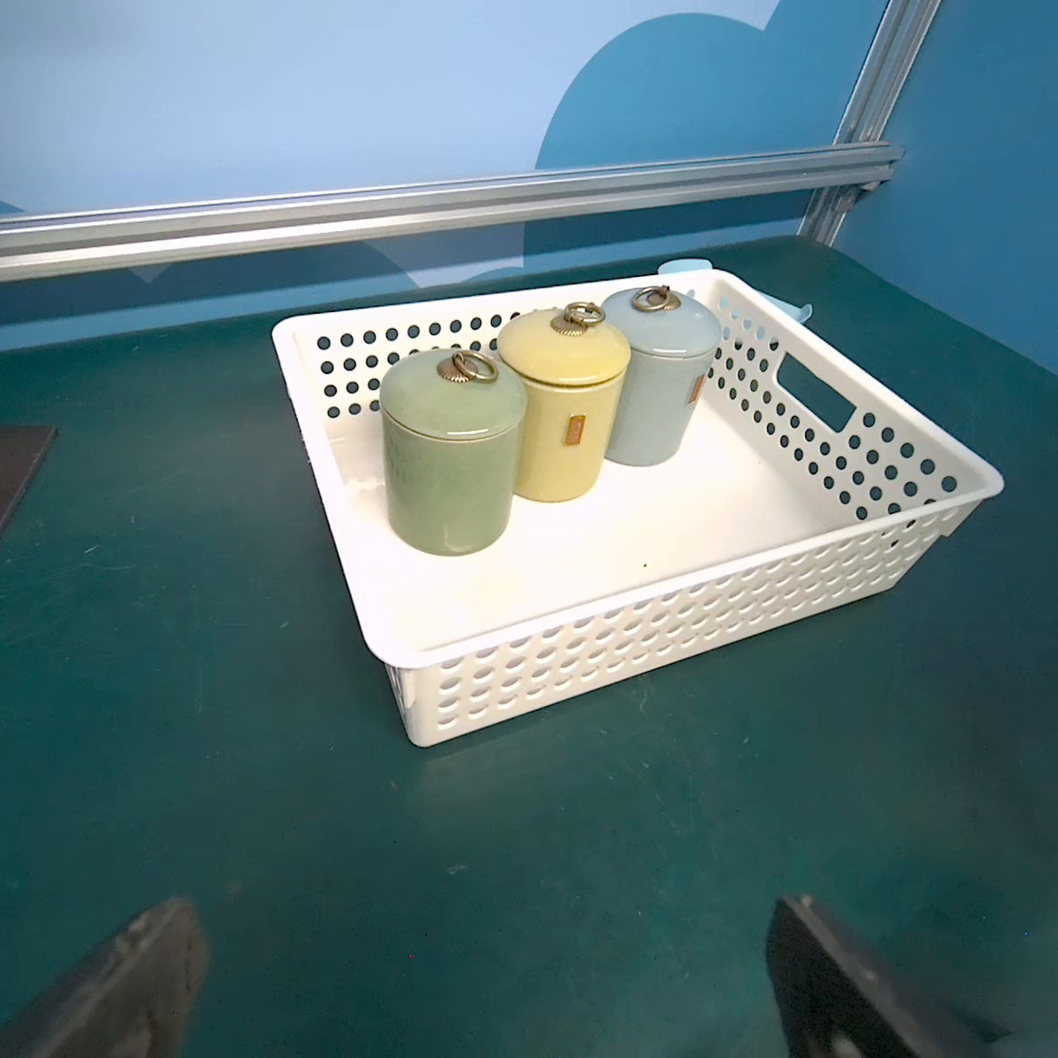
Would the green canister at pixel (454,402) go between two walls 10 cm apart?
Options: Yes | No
Yes
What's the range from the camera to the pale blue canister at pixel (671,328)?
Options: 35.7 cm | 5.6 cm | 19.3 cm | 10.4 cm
35.7 cm
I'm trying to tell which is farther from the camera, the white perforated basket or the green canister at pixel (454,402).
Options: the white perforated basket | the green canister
the green canister
